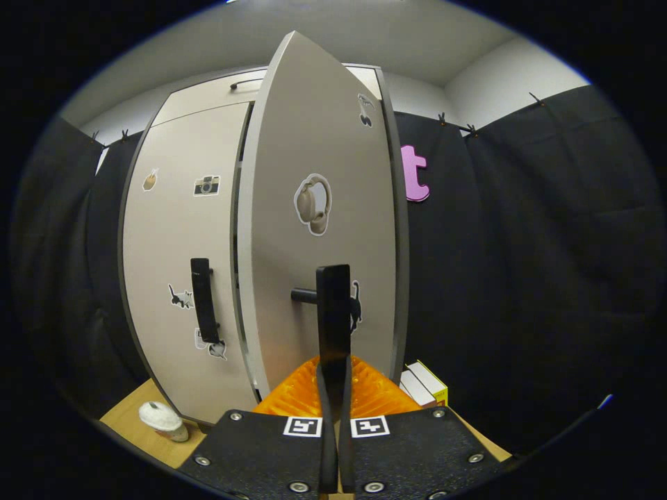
**Question:** How far apart, point to point, are the spot at (289, 403) and the spot at (193, 151) (m)?
**Answer:** 0.212m

**Question:** Tell me the distance from the viewpoint to the spot at (450, 246). (Unit: m)
**Answer:** 0.373m

**Question:** For the spot at (458, 267) and the spot at (410, 387), which is farther from the camera?
**Answer:** the spot at (458, 267)

**Question:** Tell me how far it is between the spot at (458, 267) and the spot at (227, 237). (Unit: m)
**Answer:** 0.388m

**Question:** how far is it the spot at (317, 384) to the spot at (410, 387)
(Unit: m)
**Answer:** 0.147m

**Question:** Please report the distance between the lens and the spot at (289, 403). (Unit: m)
**Answer:** 0.075m

**Question:** From this vantage point, how far off is the spot at (193, 151) (m)?
**Answer:** 0.144m

**Question:** How far away does the spot at (227, 237) sit from the point where this was shot (m)?
**Answer:** 0.150m

